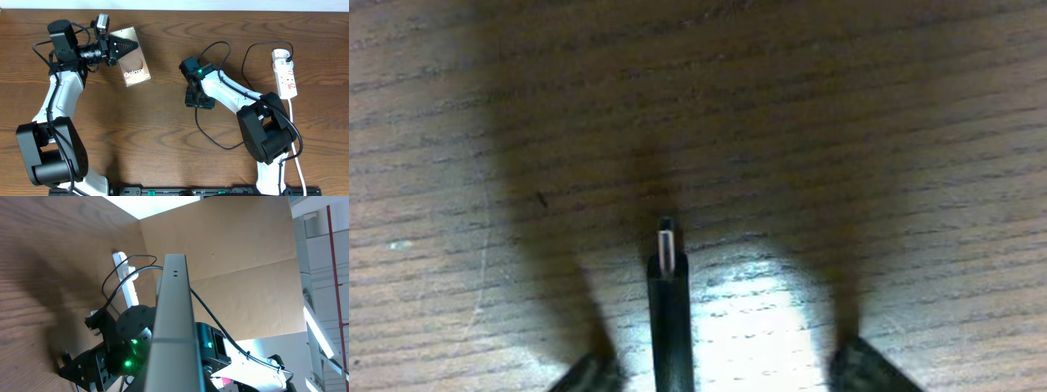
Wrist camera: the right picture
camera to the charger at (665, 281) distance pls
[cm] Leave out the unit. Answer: 8.0
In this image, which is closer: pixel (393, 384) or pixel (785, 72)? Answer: pixel (785, 72)
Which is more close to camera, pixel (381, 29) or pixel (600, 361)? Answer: pixel (381, 29)
